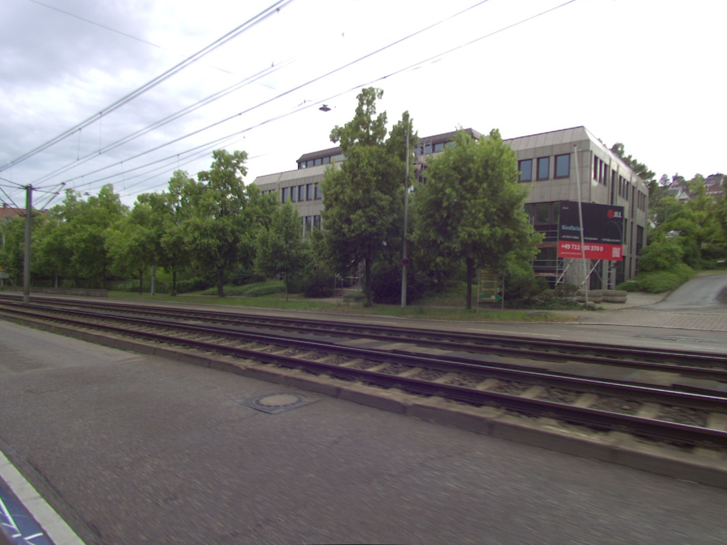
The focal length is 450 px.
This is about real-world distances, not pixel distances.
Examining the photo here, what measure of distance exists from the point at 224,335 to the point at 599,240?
2211 cm

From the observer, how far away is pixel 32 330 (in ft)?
45.4

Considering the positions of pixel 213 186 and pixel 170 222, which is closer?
pixel 213 186

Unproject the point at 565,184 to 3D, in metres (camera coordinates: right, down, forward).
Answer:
(14.21, -6.03, 32.06)

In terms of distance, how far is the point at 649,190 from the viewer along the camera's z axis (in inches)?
1987

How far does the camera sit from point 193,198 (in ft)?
117

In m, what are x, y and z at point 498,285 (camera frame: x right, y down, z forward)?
(6.32, 0.59, 21.39)

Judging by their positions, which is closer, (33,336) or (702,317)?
(33,336)

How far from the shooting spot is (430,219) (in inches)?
843

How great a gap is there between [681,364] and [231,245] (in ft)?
104

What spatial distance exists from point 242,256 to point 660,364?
30.7 metres

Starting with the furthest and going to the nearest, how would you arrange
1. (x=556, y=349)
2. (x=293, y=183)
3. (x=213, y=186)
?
1. (x=293, y=183)
2. (x=213, y=186)
3. (x=556, y=349)

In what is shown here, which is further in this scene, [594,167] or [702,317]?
[594,167]

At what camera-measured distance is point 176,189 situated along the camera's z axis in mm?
41978

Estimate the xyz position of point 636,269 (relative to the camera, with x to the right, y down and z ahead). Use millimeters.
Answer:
(26469, -318, 44343)

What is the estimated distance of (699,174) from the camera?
4729 cm

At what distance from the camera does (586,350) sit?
30.2ft

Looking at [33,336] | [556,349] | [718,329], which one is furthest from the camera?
[718,329]

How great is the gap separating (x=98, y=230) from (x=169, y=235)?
54.4 feet

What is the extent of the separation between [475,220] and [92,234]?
45.8 metres

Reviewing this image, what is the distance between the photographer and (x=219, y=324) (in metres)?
15.2

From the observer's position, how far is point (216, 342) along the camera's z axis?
36.3ft

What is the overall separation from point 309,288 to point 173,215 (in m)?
15.8
